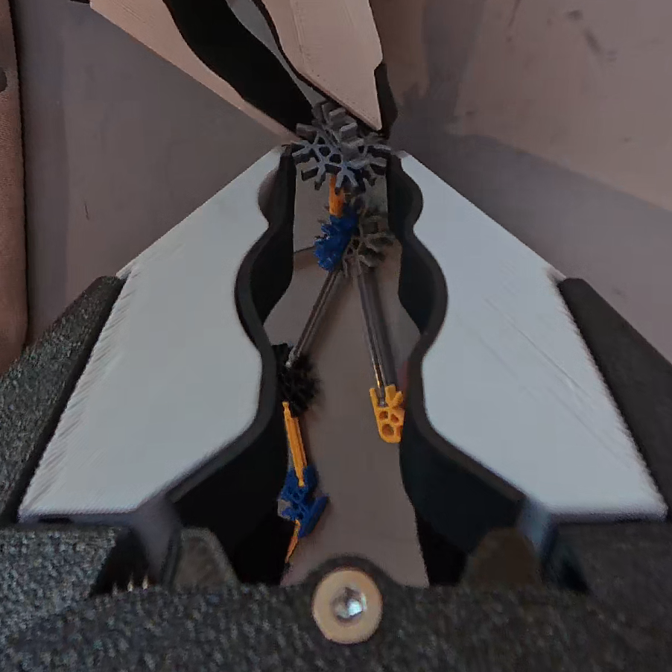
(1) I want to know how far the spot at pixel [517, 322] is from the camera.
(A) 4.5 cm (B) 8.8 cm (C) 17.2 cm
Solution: B
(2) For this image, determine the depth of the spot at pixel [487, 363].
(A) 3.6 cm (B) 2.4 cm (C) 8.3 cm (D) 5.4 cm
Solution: C
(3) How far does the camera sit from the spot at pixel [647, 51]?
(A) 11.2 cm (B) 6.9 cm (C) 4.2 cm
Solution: A
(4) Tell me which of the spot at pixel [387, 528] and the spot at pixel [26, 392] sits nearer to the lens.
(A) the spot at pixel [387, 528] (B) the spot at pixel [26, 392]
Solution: B
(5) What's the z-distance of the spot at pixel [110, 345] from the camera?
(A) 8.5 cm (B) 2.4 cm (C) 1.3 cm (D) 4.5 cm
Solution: A
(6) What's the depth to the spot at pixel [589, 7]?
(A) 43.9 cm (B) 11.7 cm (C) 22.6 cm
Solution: B
